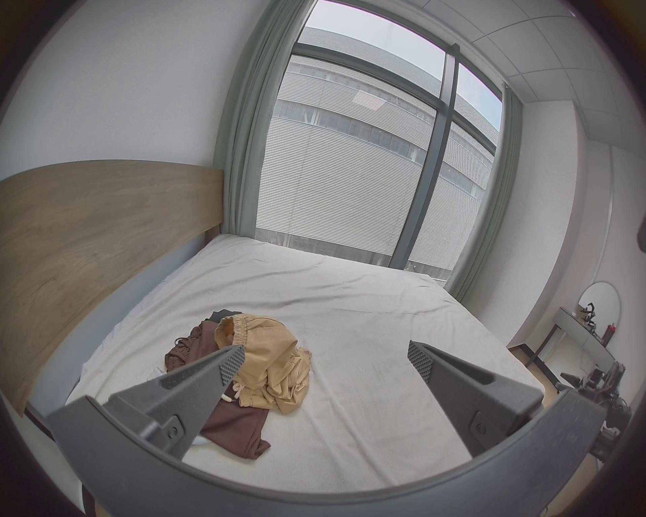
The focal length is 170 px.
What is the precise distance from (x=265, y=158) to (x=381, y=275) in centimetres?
128.1

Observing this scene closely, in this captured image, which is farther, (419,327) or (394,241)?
(394,241)

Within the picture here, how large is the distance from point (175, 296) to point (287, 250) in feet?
2.750

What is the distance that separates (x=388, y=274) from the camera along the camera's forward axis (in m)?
1.385

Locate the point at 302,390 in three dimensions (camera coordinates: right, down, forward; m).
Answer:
(-0.054, 0.346, 0.389)

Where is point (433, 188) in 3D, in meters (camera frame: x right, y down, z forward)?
(0.987, -0.621, 1.339)

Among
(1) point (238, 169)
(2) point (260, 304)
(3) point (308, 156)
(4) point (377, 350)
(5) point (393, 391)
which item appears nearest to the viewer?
(5) point (393, 391)

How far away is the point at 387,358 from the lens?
0.571 metres

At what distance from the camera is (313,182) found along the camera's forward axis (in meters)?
1.329

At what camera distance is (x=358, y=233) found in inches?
61.10

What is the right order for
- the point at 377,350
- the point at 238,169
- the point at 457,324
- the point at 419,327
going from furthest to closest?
1. the point at 238,169
2. the point at 457,324
3. the point at 419,327
4. the point at 377,350

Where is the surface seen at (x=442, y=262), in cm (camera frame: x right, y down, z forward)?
(128.3, 4.6, 164.6)

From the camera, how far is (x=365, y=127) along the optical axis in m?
1.205

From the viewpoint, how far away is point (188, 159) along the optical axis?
74.3 cm

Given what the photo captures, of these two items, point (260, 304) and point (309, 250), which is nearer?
point (260, 304)

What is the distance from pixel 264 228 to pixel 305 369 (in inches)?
46.86

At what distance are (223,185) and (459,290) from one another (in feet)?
8.372

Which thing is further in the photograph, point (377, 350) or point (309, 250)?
point (309, 250)

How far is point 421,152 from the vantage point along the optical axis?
1.334m

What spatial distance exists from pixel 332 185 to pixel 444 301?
1.283m

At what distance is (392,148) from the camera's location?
1.296 meters

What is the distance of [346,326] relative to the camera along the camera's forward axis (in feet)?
2.273

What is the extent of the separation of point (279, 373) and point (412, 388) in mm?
442
